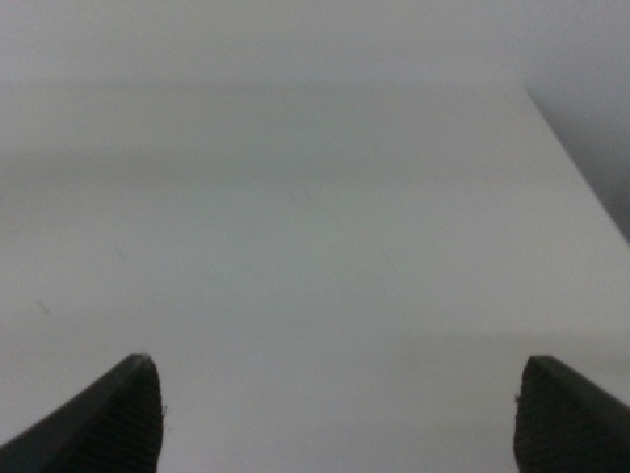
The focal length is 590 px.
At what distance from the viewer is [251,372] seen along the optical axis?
0.307 m

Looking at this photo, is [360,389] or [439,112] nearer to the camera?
[360,389]

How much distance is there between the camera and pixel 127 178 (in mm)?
448

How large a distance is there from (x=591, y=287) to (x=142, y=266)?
0.277 meters

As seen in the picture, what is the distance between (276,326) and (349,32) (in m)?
0.370

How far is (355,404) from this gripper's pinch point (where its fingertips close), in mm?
183

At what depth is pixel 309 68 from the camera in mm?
617

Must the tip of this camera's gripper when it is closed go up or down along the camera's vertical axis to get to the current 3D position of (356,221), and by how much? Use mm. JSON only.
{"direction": "up", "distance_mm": 42}

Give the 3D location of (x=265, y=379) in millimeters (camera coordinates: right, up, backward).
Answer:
(-25, -73, -304)

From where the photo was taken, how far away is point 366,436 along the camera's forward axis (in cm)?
28.0

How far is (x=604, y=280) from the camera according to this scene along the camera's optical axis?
371mm

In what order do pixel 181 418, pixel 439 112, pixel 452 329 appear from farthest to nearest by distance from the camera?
pixel 439 112 → pixel 452 329 → pixel 181 418

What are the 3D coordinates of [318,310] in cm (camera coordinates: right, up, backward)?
(0.2, -4.3, -34.4)

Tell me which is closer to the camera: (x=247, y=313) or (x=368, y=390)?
(x=368, y=390)

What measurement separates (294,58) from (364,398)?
0.412 meters

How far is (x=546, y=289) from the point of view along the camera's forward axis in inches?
14.30

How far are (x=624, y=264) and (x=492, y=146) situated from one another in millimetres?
159

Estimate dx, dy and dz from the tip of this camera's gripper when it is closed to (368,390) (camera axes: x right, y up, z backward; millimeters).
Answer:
(21, -46, -181)

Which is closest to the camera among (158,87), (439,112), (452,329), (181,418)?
(181,418)

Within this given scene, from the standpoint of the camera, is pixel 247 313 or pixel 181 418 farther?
pixel 247 313

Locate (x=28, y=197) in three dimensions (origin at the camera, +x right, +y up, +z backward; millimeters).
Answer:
(-204, 28, -424)

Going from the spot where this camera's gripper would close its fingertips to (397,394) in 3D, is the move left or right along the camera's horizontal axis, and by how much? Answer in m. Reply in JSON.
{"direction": "right", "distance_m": 0.035}

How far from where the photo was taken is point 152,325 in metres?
0.330

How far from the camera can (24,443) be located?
0.265 feet

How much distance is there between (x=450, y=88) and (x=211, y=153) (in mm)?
260

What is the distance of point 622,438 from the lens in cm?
8.5

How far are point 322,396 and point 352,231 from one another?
0.137m
